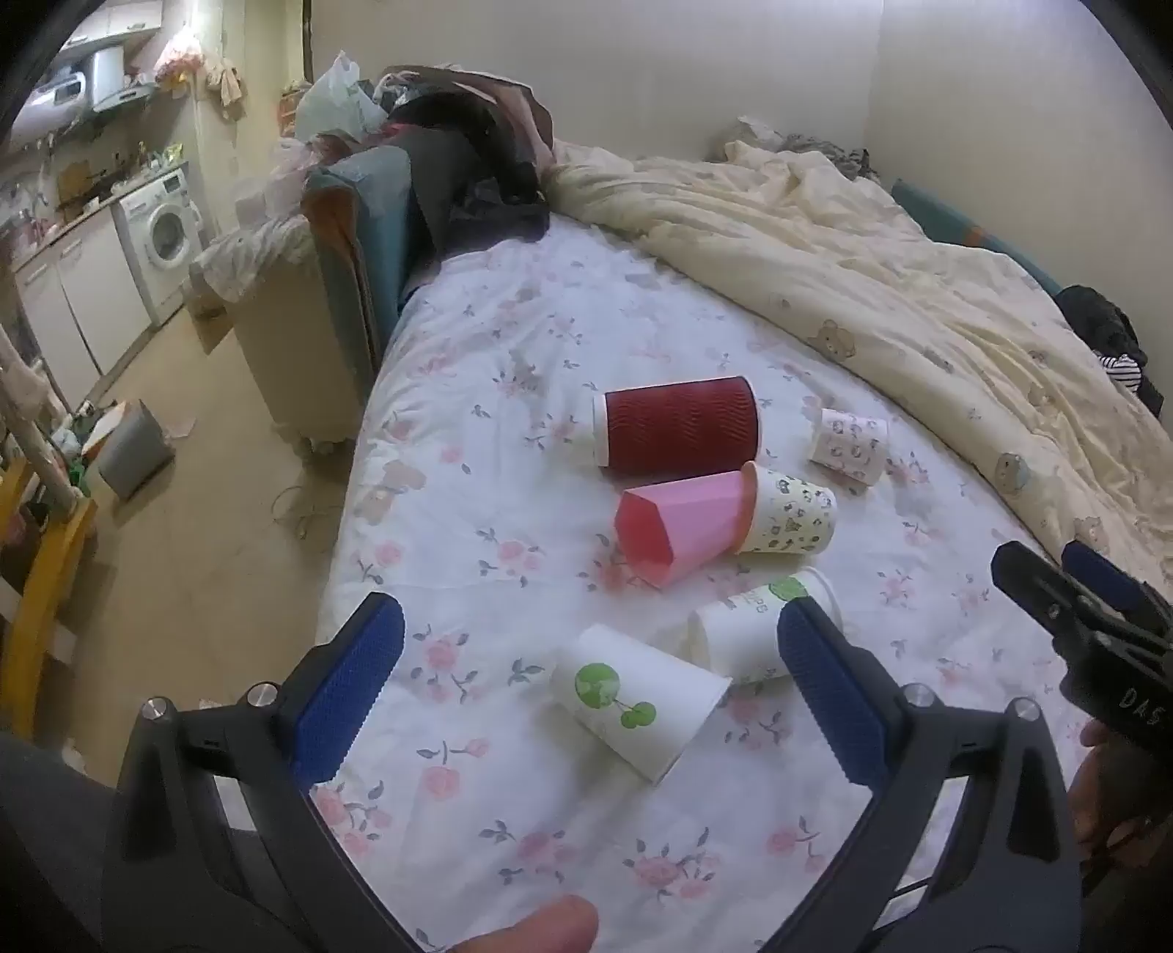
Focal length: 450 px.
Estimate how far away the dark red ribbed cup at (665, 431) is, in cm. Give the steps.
Physical size ≈ 12.8 cm
Endpoints: (595, 439), (759, 421)
Size in the image = √((759 − 595)² + (439 − 421)²) = 165 px
Depth = focal length × physical size / size in the image = 450 × 12.8 / 165 = 34.9 cm
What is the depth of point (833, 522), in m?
0.297
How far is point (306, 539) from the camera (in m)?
0.830
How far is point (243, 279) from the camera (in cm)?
51.8
